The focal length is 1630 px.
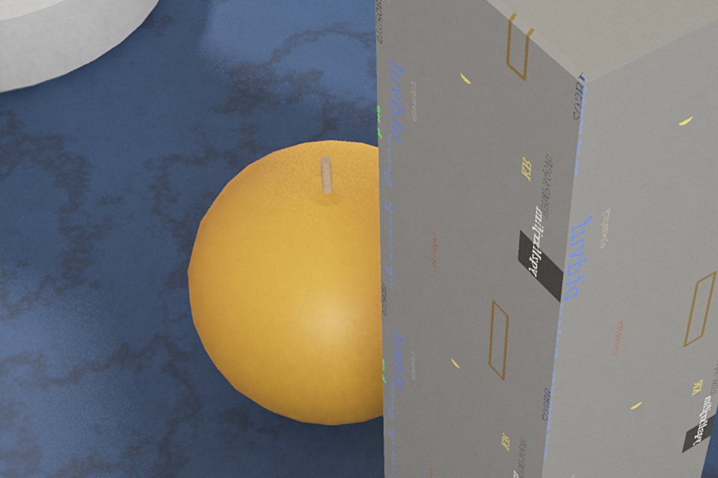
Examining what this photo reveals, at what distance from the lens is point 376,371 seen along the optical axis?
14.98 inches

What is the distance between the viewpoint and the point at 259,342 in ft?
1.24

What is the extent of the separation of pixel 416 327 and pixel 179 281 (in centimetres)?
18.8

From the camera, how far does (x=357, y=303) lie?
37.3 cm

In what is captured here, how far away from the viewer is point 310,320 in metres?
0.37

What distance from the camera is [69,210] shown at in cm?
47.1

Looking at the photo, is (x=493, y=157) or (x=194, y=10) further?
(x=194, y=10)

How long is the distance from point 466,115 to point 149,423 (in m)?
0.22

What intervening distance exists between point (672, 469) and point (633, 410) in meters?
0.03

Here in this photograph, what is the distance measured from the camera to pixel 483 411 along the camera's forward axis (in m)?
0.27

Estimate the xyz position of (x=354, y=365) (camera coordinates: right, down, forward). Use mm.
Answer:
(-1, 29, 378)

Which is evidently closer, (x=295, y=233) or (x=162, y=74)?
(x=295, y=233)

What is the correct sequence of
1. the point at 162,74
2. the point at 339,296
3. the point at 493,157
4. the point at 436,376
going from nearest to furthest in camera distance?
the point at 493,157 < the point at 436,376 < the point at 339,296 < the point at 162,74

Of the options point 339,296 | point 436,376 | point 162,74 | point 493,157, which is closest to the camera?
point 493,157

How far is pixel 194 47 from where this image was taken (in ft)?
1.70

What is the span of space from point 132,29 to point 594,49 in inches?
13.28

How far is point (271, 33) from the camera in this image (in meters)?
0.52

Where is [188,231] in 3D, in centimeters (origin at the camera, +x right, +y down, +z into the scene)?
(-4.9, -0.2, 46.5)

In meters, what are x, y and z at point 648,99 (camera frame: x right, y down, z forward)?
(0.036, -0.017, 0.205)

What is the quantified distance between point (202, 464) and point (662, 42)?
240 mm

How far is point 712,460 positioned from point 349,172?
0.384ft

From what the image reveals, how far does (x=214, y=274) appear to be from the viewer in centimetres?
38.5
